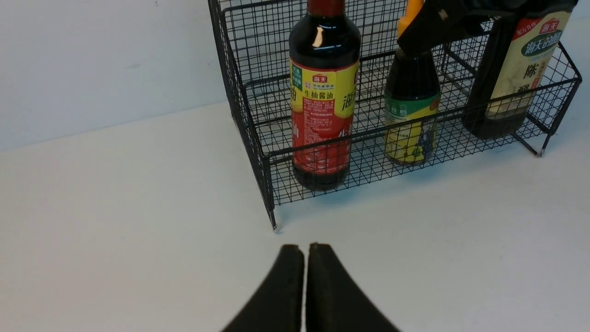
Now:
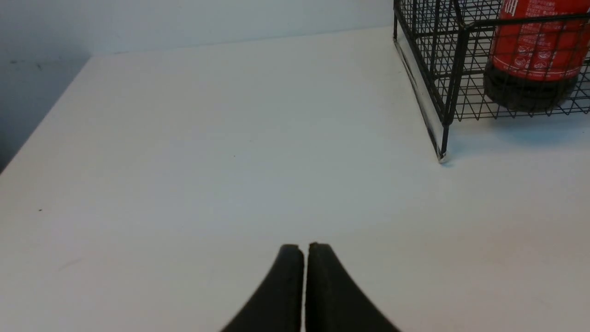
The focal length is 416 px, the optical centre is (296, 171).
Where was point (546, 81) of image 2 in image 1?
[328, 174]
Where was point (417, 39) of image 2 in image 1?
[247, 128]
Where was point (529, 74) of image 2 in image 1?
[316, 171]
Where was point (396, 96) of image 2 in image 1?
[239, 174]
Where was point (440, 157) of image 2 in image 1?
[274, 228]
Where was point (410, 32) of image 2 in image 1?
[241, 121]
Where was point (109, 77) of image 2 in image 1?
out of view
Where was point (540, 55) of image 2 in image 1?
[319, 161]
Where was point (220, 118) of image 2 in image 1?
[92, 220]
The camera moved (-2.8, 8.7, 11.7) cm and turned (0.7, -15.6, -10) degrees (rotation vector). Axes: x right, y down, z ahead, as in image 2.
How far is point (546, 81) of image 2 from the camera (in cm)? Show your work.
Same point in image 1: (328, 174)
Lens distortion: small
Without the rotation = (328, 174) rotated by (-0.7, 15.6, 10) degrees = (445, 196)
Parallax in y = 196 − 81 = 115 px
Pixels from centre = 196 − 171 = 25 px
Depth = (focal length × move down − pixels from centre × move ahead) / parallax = (416 × 8.7 − 25 × 11.7) / 115 = (3619.2 − 292.5) / 115 = 3326.7 / 115 = 28.9 cm
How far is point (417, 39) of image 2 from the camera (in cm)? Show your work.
Same point in image 1: (247, 128)
Lens distortion: small
Without the rotation = (247, 128) rotated by (-0.7, 15.6, 10) degrees = (368, 135)
Parallax in y = 135 − 39 = 96 px
Pixels from centre = 135 − 171 = -36 px
Depth = (focal length × move down − pixels from centre × move ahead) / parallax = (416 × 8.7 − (-36) × 11.7) / 96 = (3619.2 − (-421.2)) / 96 = 4040.4 / 96 = 42.1 cm
